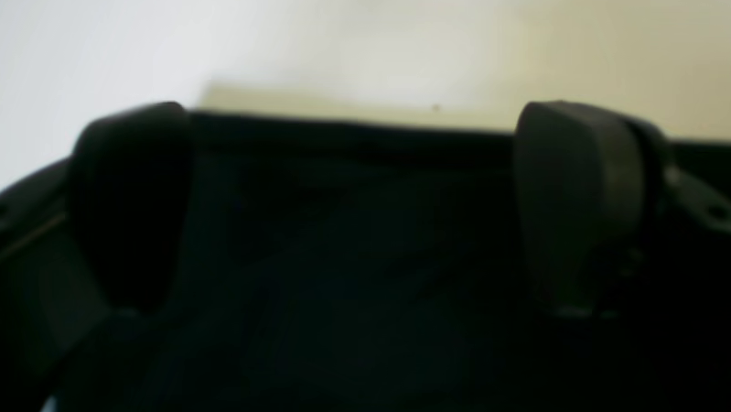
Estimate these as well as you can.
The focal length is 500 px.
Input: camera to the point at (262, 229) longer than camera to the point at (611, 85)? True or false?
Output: false
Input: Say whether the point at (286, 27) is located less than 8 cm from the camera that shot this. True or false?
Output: false
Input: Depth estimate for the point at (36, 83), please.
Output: I'd say 21.2 cm.
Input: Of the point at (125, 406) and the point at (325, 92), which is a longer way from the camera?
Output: The point at (325, 92) lies farther out.
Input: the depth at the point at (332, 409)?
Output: Its depth is about 14.6 cm.
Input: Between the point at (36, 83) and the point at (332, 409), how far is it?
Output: It's about 18.6 cm.
